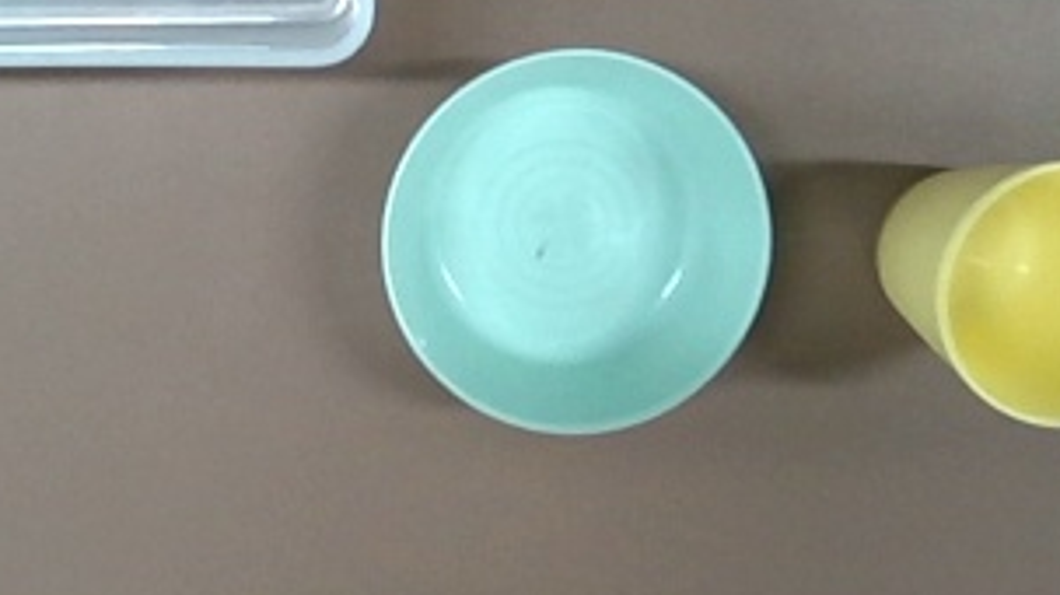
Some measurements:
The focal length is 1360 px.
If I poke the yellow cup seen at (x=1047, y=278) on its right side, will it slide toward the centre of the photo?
yes
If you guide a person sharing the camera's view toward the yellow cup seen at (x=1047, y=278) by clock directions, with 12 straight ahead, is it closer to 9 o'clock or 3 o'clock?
3 o'clock
